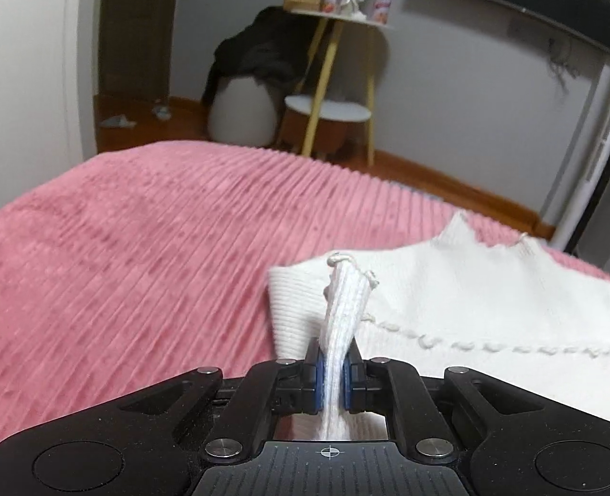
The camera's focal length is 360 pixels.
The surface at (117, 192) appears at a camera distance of 33.0 cm.
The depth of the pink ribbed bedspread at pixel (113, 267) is 24.9 cm.
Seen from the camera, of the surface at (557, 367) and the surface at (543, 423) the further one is the surface at (557, 367).
